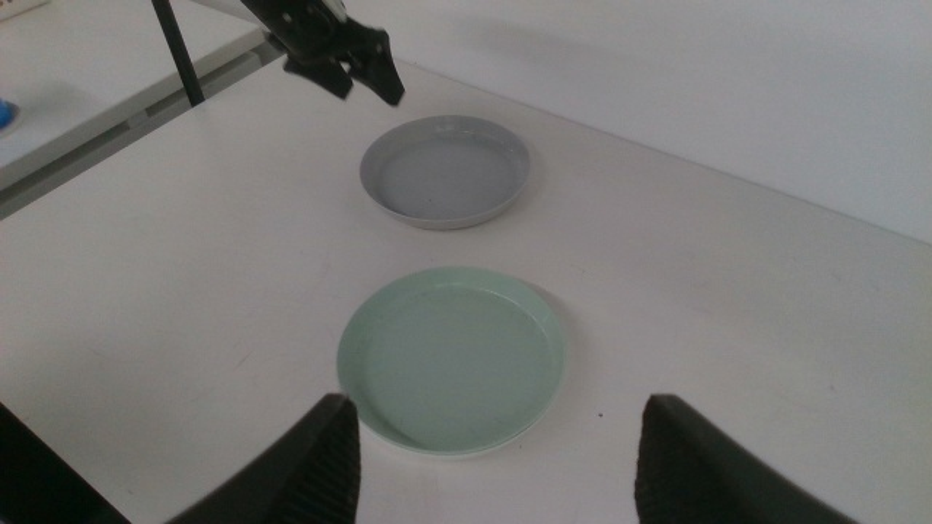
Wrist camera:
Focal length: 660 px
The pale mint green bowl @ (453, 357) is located 16.8 inches from the end effector's fingertips.
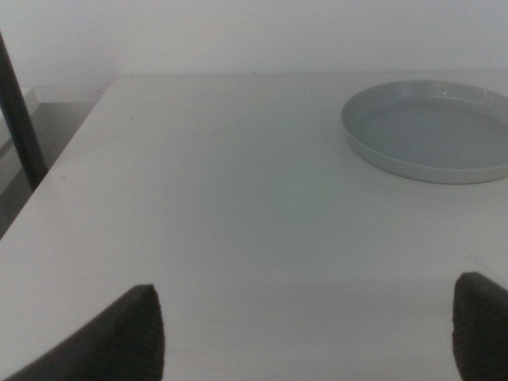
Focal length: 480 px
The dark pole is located 15.3 inches from the end effector's fingertips.
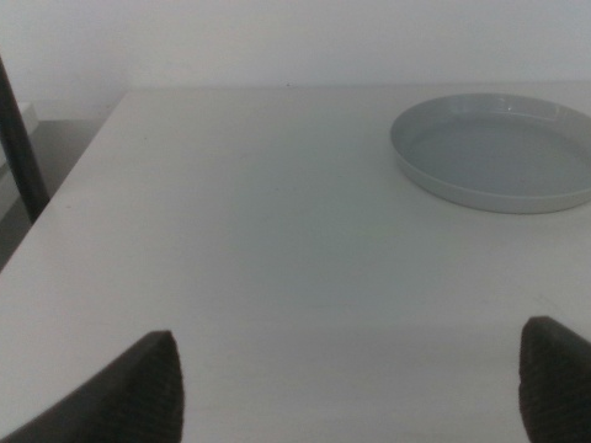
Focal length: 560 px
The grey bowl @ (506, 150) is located 16.0 inches from the end effector's fingertips.
